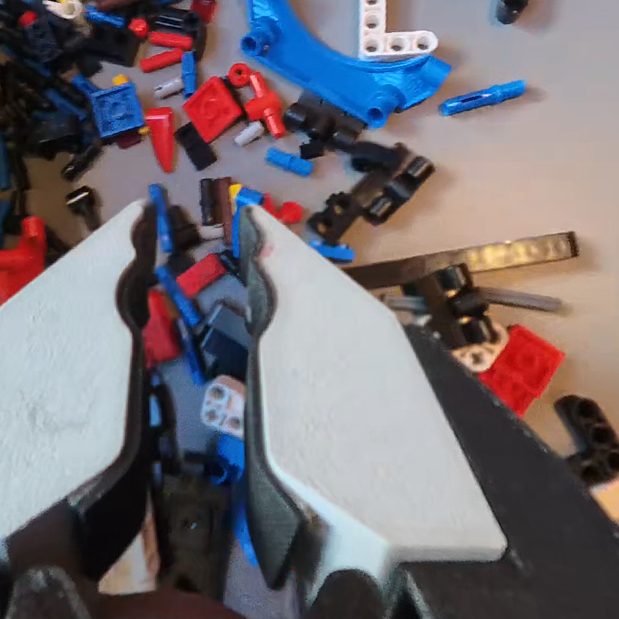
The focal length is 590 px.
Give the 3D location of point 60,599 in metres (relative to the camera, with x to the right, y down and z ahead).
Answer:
(-0.025, 0.028, 0.057)

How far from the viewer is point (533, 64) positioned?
7.86 inches

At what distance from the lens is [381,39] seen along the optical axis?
0.625 feet

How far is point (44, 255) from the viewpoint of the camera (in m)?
0.20

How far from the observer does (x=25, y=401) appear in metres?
0.08

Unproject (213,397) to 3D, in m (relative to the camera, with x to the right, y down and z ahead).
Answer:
(-0.033, 0.028, 0.191)

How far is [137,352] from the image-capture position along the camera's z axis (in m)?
0.09

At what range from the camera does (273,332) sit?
0.10 meters

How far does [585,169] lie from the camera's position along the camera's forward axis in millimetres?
200

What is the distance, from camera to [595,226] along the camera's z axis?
0.656 feet

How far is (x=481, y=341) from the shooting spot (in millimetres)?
186

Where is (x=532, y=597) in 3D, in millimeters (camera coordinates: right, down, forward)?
(21, 28, 67)
